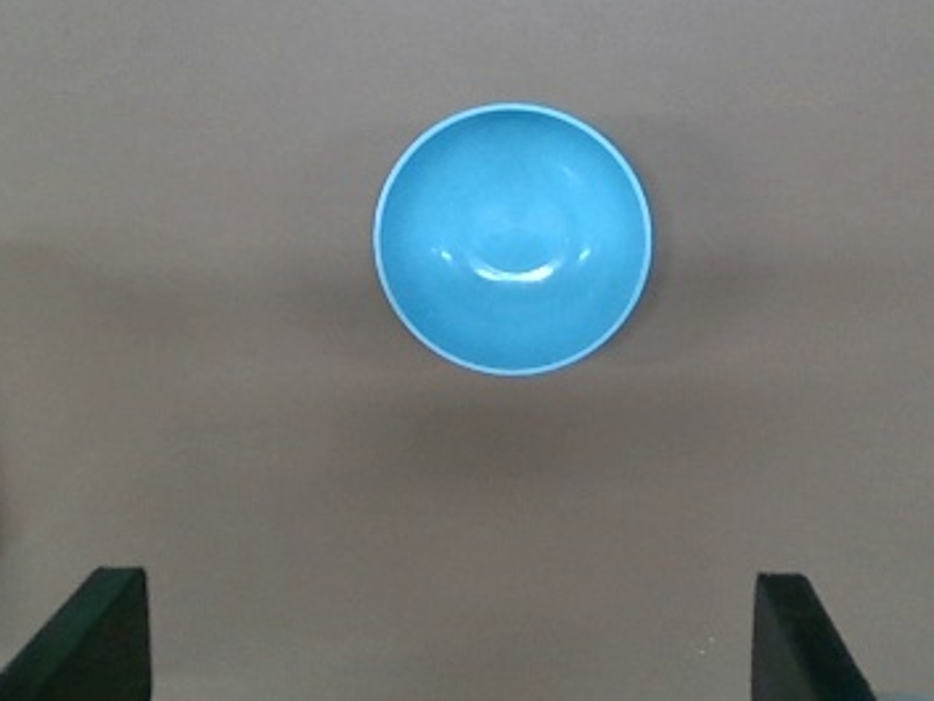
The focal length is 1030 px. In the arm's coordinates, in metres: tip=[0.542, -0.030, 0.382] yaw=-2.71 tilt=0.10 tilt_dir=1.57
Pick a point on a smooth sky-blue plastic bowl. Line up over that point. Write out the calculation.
Smooth sky-blue plastic bowl: at (509, 228)
Where the gripper would land: (532, 198)
Offset right in the image ≈ -0.013 m
Offset up in the image ≈ -0.016 m
Image right, in the arm's axes = (cos(yaw), sin(yaw)) = (cos(-2.71), sin(-2.71)) = (-0.908, -0.418)
Image up, in the arm's axes = (-sin(yaw), cos(yaw)) = (0.418, -0.908)
Move = offset right * image right + offset up * image up = -0.013 * (-0.908, -0.418) + (-0.016) * (0.418, -0.908) = (0.005, 0.020) m
Goal = tip + move = (0.542, -0.030) + (0.005, 0.020) = (0.547, -0.010) m
Distance to move = sqrt(0.005^2 + 0.020^2) = 0.021 m
Lined up already (within 0.02 m)? 0.021 >= 0.02, so no
